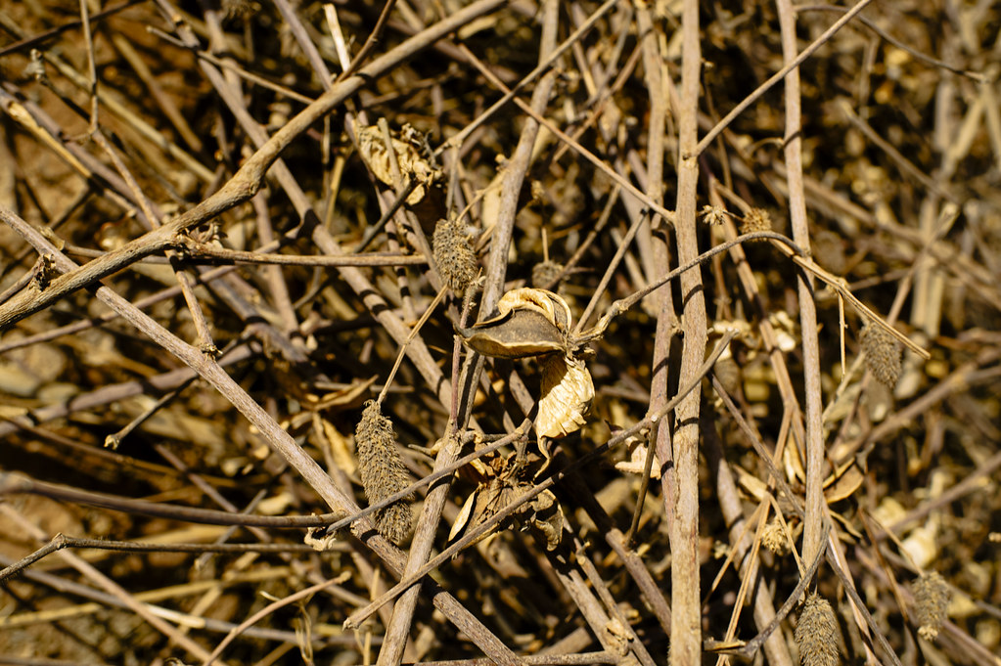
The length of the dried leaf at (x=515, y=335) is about 0.02 meters.
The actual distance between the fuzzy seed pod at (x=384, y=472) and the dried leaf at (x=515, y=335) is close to 0.03 meters.
